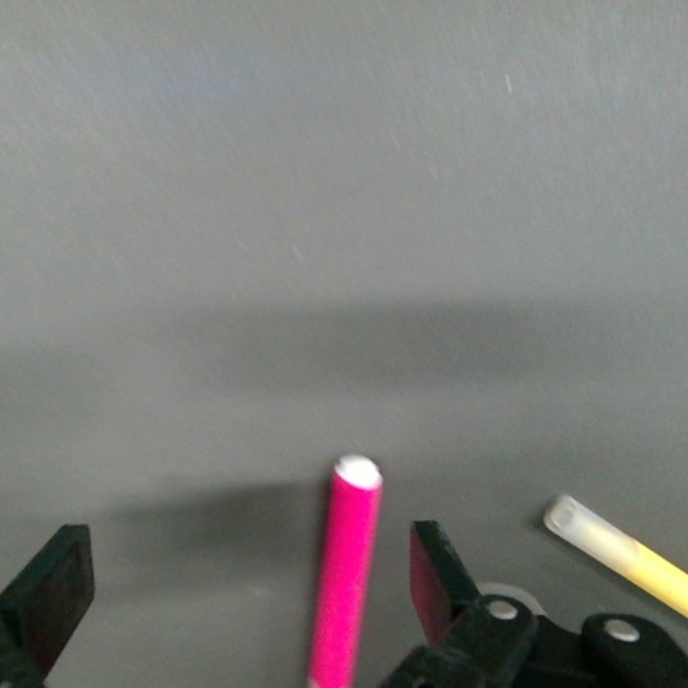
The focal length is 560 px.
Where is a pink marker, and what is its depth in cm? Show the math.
Location: (351, 508)
Edges: (321, 570), (367, 576)
Apparent span = √((367 − 321)² + (576 − 570)²) = 46 px
True span ≈ 1.8 cm
Depth = focal length × true span ÷ apparent span = 560 × 1.8 ÷ 46 = 21.9 cm
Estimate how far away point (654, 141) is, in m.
0.187
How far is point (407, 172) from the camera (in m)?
0.184
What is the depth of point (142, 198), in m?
0.179
